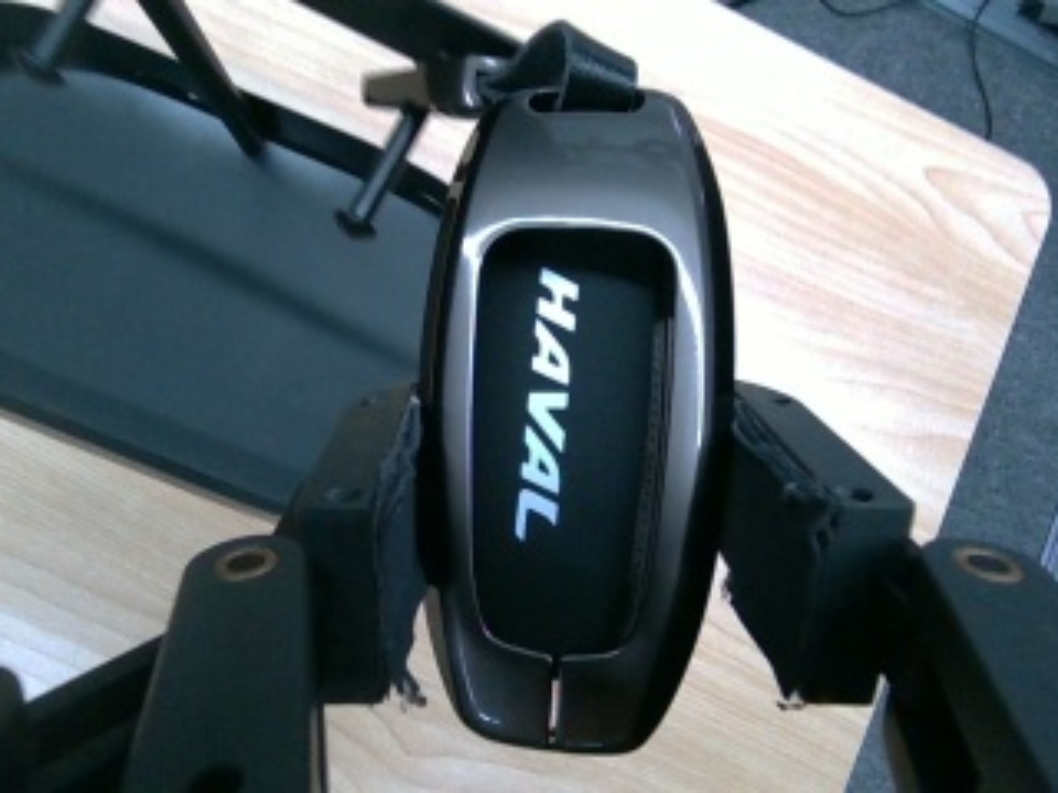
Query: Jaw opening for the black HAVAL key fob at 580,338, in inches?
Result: roughly 1.5 inches
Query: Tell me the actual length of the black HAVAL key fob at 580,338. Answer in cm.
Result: roughly 8.6 centimeters
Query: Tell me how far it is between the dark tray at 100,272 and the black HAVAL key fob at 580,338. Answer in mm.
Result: roughly 285 millimeters
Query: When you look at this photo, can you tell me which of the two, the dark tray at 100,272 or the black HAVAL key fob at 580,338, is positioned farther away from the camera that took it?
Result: the dark tray
